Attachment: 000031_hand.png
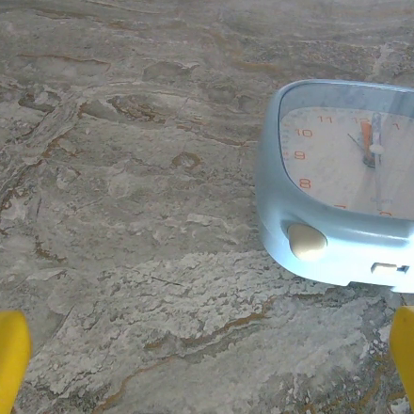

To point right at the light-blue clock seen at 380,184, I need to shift 0.06 m to the right and 0.01 m up.
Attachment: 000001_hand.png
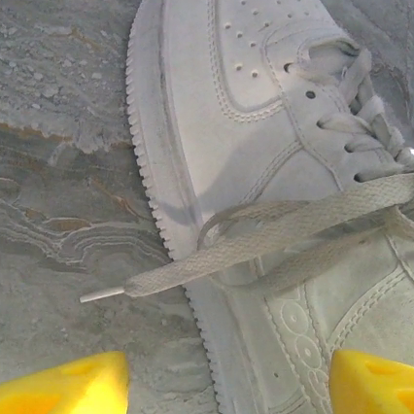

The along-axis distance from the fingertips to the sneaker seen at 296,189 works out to 0.06 m.
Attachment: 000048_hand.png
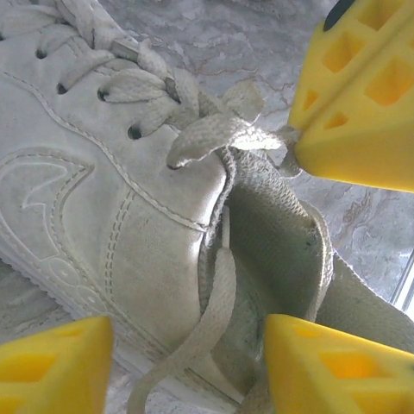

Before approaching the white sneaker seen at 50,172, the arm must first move 0.04 m to the left and 0.04 m up.
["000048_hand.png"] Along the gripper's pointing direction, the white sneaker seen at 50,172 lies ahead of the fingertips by 0.02 m.
